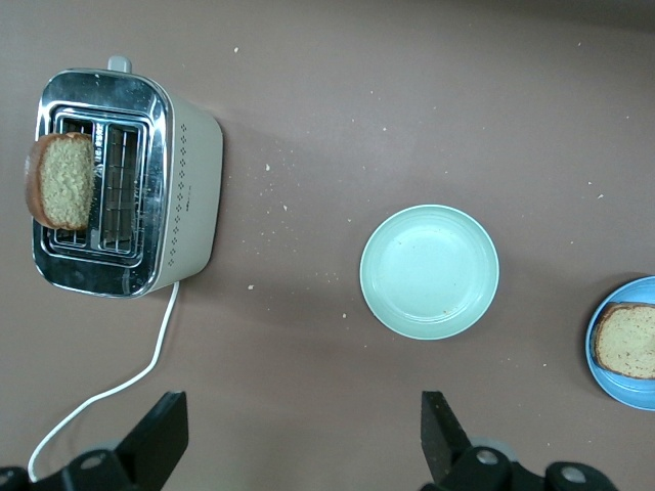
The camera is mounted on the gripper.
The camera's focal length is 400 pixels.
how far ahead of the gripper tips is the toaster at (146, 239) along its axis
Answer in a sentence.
Along the gripper's pointing direction, the toaster at (146, 239) lies ahead of the fingertips by 27.4 centimeters.
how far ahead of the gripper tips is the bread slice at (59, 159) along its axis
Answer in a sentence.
Along the gripper's pointing direction, the bread slice at (59, 159) lies ahead of the fingertips by 25.6 centimeters.
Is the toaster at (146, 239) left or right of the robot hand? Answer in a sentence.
Aligning the TCP with the toaster at (146, 239) requires a shift to the left.
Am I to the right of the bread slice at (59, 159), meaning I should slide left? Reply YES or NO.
YES.
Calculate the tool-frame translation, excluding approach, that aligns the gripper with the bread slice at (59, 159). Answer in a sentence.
The in-plane displacement from the gripper axis to the bread slice at (59, 159) amounts to 27.2 centimeters left and 13.5 centimeters up.
